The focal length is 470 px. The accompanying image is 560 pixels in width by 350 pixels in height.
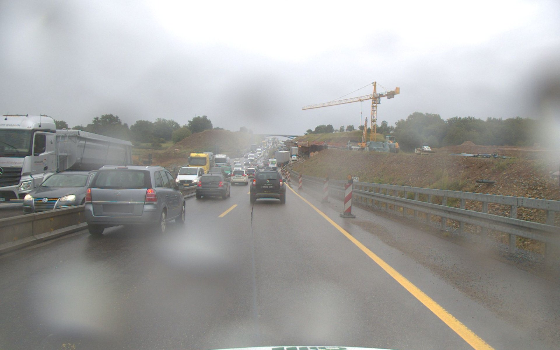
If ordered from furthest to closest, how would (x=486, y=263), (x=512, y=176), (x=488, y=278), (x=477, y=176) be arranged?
(x=477, y=176) → (x=512, y=176) → (x=486, y=263) → (x=488, y=278)

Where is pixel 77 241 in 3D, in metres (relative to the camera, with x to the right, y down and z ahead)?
(-4.44, 1.41, 10.10)

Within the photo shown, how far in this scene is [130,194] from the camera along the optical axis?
10143mm

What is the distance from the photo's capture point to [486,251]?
398 inches

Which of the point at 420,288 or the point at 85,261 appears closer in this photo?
the point at 420,288

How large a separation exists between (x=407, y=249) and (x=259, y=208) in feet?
44.6

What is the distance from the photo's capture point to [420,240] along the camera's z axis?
36.5ft

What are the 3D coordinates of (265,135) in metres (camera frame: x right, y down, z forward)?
(-0.93, -1.72, 23.06)

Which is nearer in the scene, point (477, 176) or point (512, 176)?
point (512, 176)

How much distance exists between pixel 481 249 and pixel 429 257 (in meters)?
2.16

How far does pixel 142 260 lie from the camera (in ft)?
33.1

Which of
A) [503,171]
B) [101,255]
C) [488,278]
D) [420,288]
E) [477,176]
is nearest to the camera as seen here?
[420,288]

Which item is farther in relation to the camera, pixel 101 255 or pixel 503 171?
pixel 503 171

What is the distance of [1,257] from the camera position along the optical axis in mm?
8252

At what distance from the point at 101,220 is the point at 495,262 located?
7935 mm

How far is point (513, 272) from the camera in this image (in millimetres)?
7811

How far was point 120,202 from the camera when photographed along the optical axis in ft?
33.1

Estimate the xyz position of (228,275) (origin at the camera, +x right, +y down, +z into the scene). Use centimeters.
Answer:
(-84, 147, 703)

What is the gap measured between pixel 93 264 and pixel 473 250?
8.05 m

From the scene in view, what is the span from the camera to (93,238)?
10.6 meters

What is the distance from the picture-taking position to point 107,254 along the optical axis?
10.0 metres

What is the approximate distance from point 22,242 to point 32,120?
11260mm

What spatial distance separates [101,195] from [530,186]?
18800 millimetres
